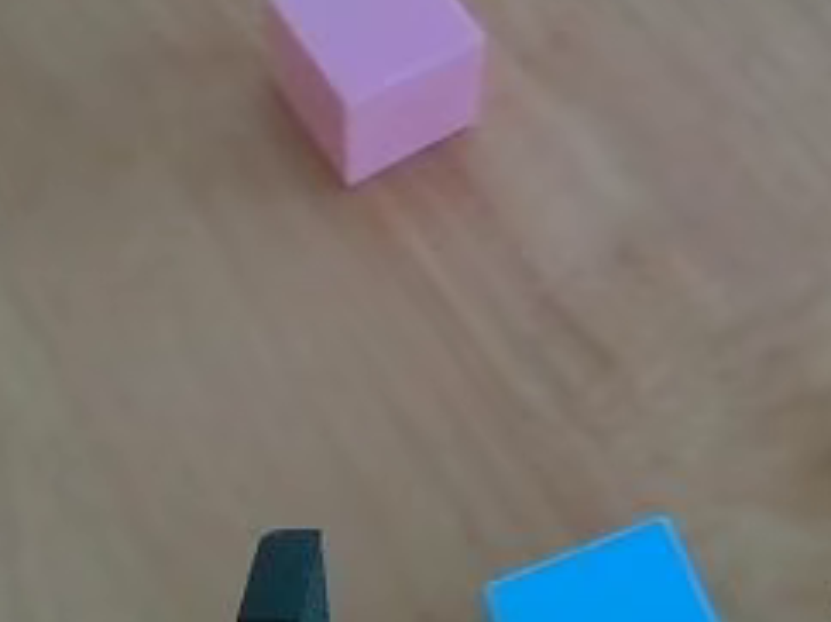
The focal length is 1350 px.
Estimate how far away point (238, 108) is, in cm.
27.2
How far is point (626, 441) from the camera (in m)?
0.244
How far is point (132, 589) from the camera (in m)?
0.224
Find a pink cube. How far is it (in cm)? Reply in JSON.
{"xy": [372, 42], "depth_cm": 24.6}
